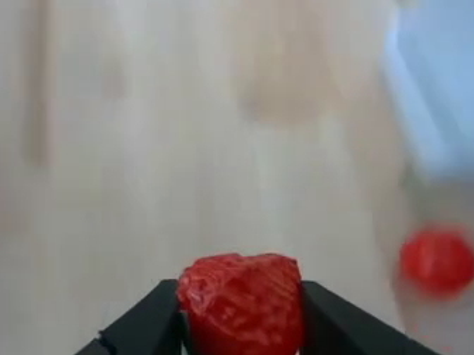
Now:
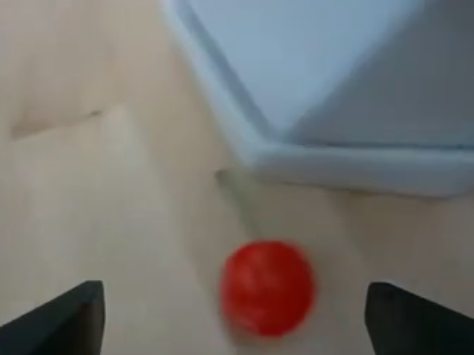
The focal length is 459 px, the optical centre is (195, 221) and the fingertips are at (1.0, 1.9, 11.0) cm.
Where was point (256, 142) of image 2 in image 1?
[449, 154]
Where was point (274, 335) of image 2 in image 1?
[439, 301]
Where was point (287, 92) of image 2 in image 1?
out of view
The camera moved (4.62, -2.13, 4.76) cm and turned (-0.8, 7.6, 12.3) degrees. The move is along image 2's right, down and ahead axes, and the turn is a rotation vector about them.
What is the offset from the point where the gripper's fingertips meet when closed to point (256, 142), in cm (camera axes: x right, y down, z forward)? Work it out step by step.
Same point in image 1: (449, 154)
Lens distortion: small
Corrected for the turn = (449, 154) rotated by (0.8, -7.6, -12.3) degrees = (356, 108)
Shift in x = 356 − 256 = 100 px
Pixels from centre = 356 − 195 = 161 px
Depth = (focal length × move right − pixels from centre × move ahead) / shift = (459 × 4.62 − 161 × 4.76) / 100 = (2120.58 − 766.36) / 100 = 1354.22 / 100 = 13.5 cm
Right of the camera = (x − centre x) × depth / focal length = (256 − 195) × 13.5 / 459 = 1.8 cm
Down from the camera = (y − centre y) × depth / focal length = (142 − 221) × 13.5 / 459 = -2.3 cm
From the fingertips = (right, down, depth) − fingertips = (1.8, -2.3, 13.5) − (1.0, 1.9, 11.0) = (0.8, -4.2, 2.5) cm
Is that point where the fingertips would close? no
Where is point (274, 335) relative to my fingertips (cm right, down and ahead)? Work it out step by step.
Same point in image 1: (439, 301)
Lens distortion: small
Corrected for the turn = (439, 301) rotated by (0.8, -7.6, -12.3) degrees = (376, 246)
Shift in x = 376 − 274 = 102 px
Pixels from centre = 376 − 195 = 181 px
Depth = (focal length × move right − pixels from centre × move ahead) / shift = (459 × 4.62 − 181 × 4.76) / 102 = (2120.58 − 861.56) / 102 = 1259.02 / 102 = 12.3 cm
Right of the camera = (x − centre x) × depth / focal length = (274 − 195) × 12.3 / 459 = 2.1 cm
Down from the camera = (y − centre y) × depth / focal length = (335 − 221) × 12.3 / 459 = 3.1 cm
From the fingertips = (right, down, depth) − fingertips = (2.1, 3.1, 12.3) − (1.0, 1.9, 11.0) = (1.1, 1.2, 1.3) cm
Is that point where the fingertips would close? maybe
